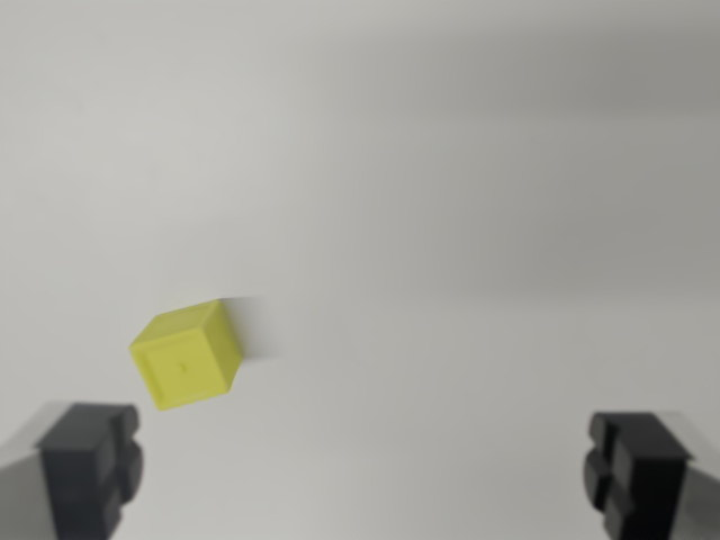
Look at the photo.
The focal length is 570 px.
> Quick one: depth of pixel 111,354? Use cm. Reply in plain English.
The camera sees pixel 111,354 at a depth of 45.7 cm.
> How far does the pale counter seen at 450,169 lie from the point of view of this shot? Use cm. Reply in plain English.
The distance between the lens and the pale counter seen at 450,169 is 41.5 cm.
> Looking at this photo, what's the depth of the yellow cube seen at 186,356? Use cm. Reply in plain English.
The yellow cube seen at 186,356 sits 40.5 cm from the camera.
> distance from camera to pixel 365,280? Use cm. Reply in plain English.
Along the camera's viewing axis, pixel 365,280 is 44.1 cm out.
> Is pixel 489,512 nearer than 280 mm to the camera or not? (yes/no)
No.
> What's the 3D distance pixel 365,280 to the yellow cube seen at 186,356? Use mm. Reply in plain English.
The direct distance between pixel 365,280 and the yellow cube seen at 186,356 works out to 142 mm.
